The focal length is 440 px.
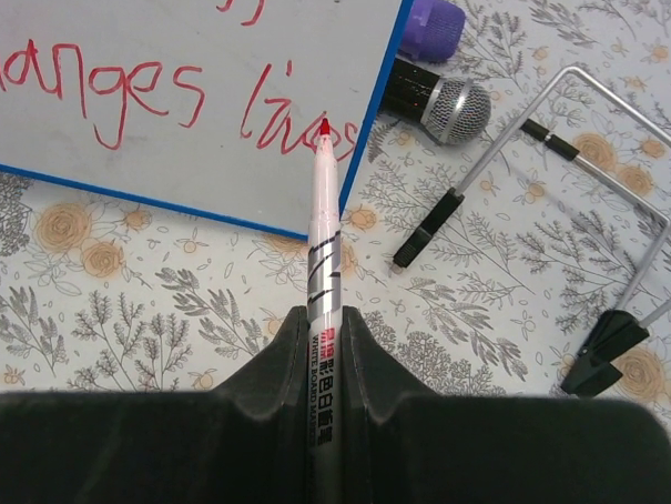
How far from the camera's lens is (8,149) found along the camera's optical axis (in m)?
0.273

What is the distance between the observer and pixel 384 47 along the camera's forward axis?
0.795ft

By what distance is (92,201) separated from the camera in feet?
1.092

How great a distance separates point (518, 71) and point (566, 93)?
4.6cm

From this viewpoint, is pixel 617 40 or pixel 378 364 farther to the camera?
pixel 617 40

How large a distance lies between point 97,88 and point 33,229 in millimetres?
132

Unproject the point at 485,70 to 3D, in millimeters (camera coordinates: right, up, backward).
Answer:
(134, 162, -392)

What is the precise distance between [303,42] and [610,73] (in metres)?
0.316

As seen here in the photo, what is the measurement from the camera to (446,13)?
35.0 centimetres

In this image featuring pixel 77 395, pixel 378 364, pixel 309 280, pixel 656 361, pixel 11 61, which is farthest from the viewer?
pixel 656 361

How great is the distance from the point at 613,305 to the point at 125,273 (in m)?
0.368

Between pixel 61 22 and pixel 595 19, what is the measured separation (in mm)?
449

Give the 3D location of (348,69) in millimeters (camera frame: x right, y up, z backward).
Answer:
(8, 104, -250)

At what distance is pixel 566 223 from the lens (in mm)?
350

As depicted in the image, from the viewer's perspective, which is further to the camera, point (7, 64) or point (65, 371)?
point (65, 371)

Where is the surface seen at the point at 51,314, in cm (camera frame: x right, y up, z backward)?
(-20.2, -4.5, -30.5)

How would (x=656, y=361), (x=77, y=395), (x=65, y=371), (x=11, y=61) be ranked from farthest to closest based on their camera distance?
(x=656, y=361)
(x=65, y=371)
(x=11, y=61)
(x=77, y=395)

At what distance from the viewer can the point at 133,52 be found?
25.2 cm

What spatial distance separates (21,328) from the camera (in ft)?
0.987

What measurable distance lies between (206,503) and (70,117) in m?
0.303

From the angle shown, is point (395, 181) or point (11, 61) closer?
point (11, 61)

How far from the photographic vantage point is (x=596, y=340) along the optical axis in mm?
311

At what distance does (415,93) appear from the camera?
335mm
